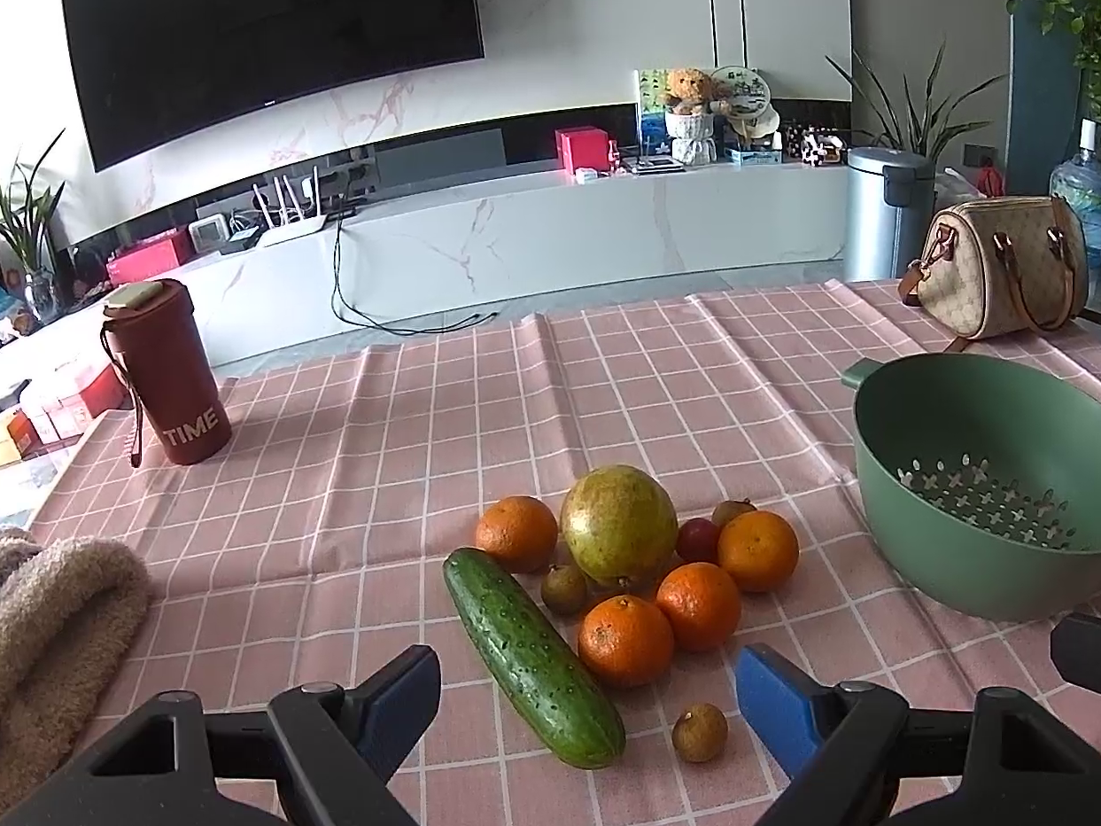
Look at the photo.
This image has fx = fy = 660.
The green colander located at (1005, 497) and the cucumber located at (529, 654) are 13.1 inches apart.
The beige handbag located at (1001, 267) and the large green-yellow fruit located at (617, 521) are 19.0 inches apart.
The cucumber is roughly 1.5 inches across.
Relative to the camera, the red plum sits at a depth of 14.0 inches.
